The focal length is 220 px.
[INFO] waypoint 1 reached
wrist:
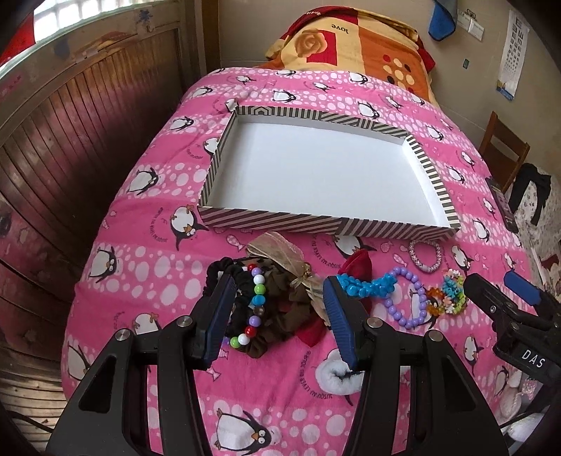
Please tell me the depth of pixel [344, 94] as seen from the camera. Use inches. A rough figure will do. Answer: I'd estimate 17 inches.
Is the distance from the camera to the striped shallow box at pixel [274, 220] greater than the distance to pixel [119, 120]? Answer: no
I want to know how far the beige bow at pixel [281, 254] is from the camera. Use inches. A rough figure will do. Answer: The depth is 7 inches.
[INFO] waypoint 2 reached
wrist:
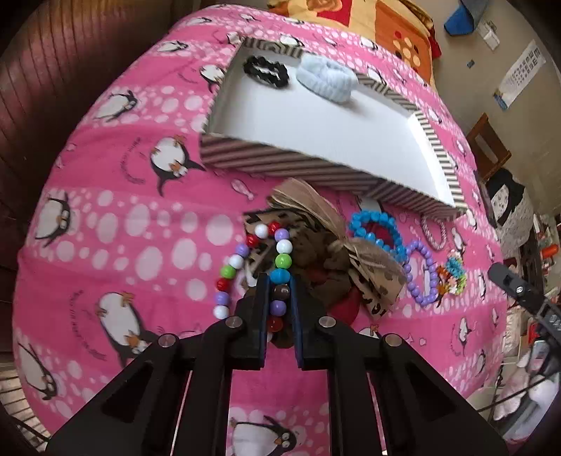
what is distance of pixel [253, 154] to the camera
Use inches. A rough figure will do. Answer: About 6 inches.
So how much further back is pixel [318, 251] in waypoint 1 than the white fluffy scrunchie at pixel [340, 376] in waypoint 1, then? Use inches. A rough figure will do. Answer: It's 4 inches deeper.
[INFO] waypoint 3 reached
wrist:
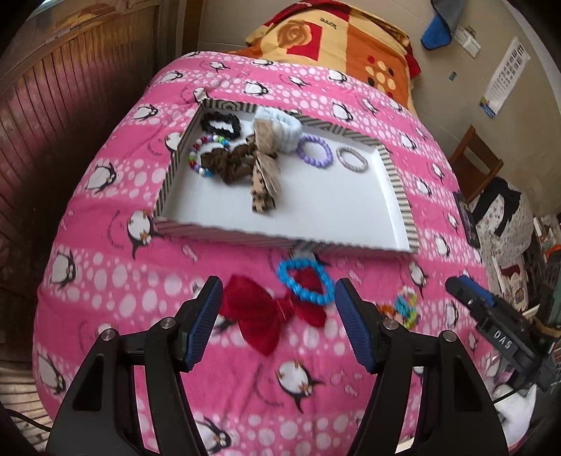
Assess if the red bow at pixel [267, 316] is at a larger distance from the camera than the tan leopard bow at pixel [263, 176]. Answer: no
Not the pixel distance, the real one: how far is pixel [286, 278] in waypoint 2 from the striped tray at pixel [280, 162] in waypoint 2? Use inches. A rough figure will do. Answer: roughly 3 inches
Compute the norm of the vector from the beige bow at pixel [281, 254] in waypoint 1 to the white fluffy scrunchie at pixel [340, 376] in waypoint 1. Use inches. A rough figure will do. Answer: Roughly 5 inches.
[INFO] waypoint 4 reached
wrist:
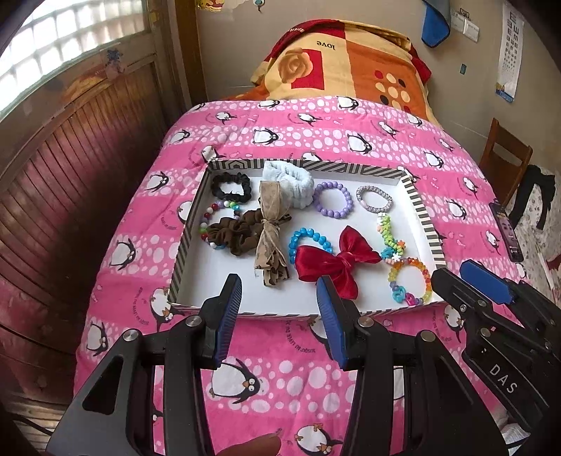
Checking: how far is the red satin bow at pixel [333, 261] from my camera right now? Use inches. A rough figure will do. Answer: It's about 9 inches away.
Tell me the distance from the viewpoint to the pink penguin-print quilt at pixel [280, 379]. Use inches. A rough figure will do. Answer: I'd say 7 inches.
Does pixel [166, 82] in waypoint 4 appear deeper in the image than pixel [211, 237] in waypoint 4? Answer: yes
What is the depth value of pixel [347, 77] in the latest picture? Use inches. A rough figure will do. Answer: I'd say 18 inches.
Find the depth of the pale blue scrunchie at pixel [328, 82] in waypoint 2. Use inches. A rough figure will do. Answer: Around 9 inches.
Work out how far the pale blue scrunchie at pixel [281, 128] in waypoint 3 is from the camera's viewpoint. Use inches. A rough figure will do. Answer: 11 inches.
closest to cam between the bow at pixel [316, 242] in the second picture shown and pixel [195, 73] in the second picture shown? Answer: The bow at pixel [316, 242] in the second picture shown is nearer the lens.
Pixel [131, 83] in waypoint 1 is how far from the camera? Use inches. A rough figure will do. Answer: It's about 13 inches away.
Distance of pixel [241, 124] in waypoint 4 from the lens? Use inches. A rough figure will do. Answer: Looks like 17 inches.
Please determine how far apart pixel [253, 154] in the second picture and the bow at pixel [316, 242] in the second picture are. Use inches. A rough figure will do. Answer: 3 inches or so.
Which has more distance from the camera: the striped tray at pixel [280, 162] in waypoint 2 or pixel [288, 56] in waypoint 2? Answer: Pixel [288, 56] in waypoint 2, by depth.
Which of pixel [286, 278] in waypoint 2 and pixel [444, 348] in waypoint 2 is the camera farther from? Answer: Pixel [444, 348] in waypoint 2 is more distant.
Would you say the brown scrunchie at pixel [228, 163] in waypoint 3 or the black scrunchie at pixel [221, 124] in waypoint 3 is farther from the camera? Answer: The black scrunchie is further away.
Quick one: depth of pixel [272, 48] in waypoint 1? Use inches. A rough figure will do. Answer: Around 23 inches.
